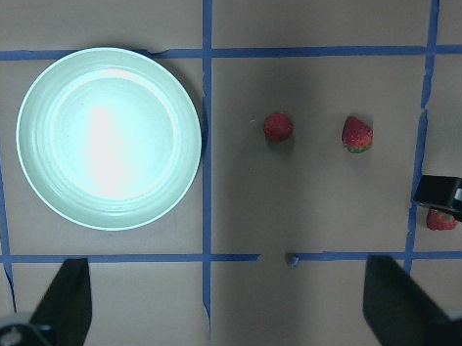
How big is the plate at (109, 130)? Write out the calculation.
Actual size ≈ 19.5 cm
Edge pixels: (17, 139), (201, 139)
Size in the image = 201 - 17 = 184 px
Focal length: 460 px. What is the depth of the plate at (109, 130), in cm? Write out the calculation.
Distance = focal length · actual size / size in the image = 460 · 19.5 / 184 = 48.8 cm
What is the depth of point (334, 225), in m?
0.53
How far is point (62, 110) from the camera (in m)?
0.49
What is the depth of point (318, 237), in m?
0.53
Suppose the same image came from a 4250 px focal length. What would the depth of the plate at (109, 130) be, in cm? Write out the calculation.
Distance = focal length · actual size / size in the image = 4250 · 19.5 / 184 = 450.4 cm
